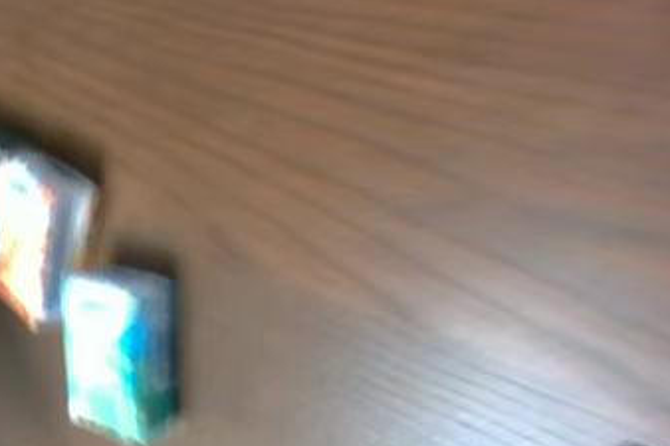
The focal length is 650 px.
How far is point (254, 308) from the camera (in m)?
0.268
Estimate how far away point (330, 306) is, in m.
0.244
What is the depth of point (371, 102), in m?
0.216
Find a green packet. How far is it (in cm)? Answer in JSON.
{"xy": [121, 298], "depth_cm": 27.7}
